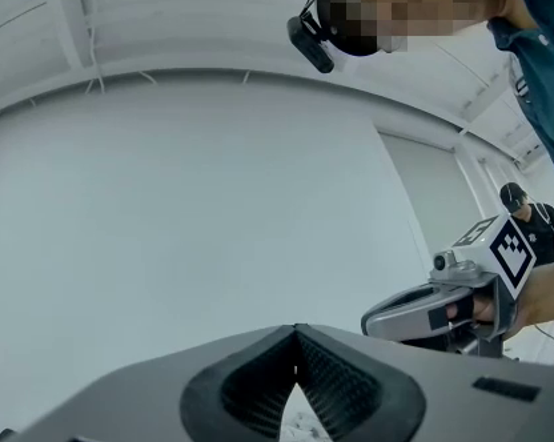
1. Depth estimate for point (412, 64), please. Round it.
1.2 m.
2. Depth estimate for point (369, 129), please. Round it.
1.3 m.
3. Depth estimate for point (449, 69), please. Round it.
1.2 m.
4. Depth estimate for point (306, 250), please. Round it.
0.8 m.
